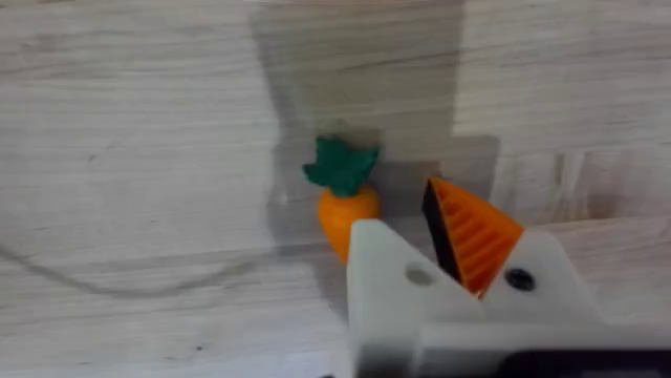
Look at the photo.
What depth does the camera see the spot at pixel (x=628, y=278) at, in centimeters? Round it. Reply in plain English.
Its depth is about 24 cm.
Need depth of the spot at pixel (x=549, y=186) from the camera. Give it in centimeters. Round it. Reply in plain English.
21 cm or so.
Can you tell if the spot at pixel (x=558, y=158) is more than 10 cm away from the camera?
yep
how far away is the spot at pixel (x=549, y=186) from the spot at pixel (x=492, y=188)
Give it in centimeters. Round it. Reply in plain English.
I get 3 cm.
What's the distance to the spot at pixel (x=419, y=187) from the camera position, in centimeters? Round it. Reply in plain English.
Close to 20 cm.
